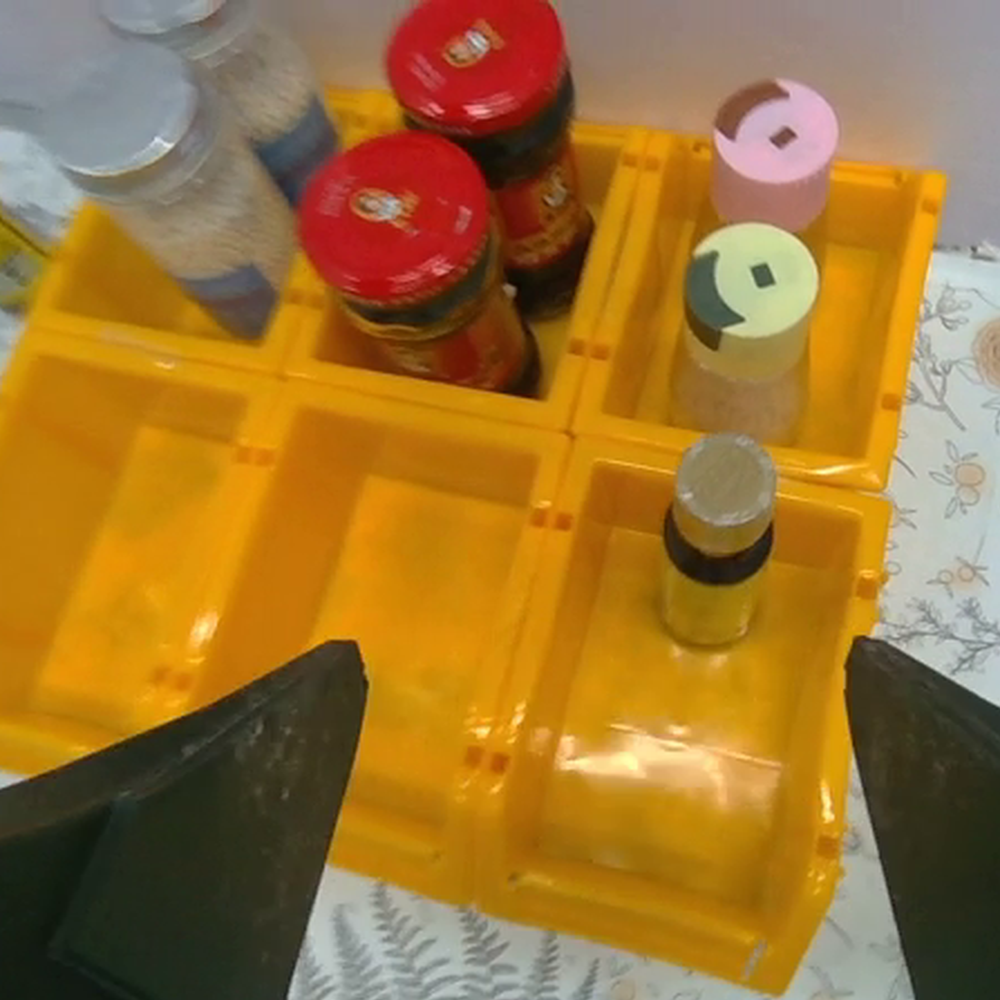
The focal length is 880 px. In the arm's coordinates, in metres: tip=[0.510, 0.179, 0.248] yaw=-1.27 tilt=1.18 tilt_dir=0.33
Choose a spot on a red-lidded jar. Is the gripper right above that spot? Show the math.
Red-lidded jar: at (394, 213)
Going straight down, the gripper lands at: (653, 759)
Error right in the image ≈ -0.079 m
Error up in the image ≈ 0.168 m
Image right, in the arm's axes = (cos(yaw), sin(yaw)) = (cos(-1.27), sin(-1.27)) = (0.296, -0.955)
Image up, in the arm's axes = (-sin(yaw), cos(yaw)) = (0.955, 0.296)
Move = error right × image right + error up × image up = -0.079 × (0.296, -0.955) + 0.168 × (0.955, 0.296) = (0.137, 0.125) m
Goal = tip + move = (0.510, 0.179) + (0.137, 0.125) = (0.647, 0.304) m
Distance to move = √(0.137² + 0.125²) = 0.185 m
Lined up (within 0.02 m)? 0.185 ≥ 0.02, so no
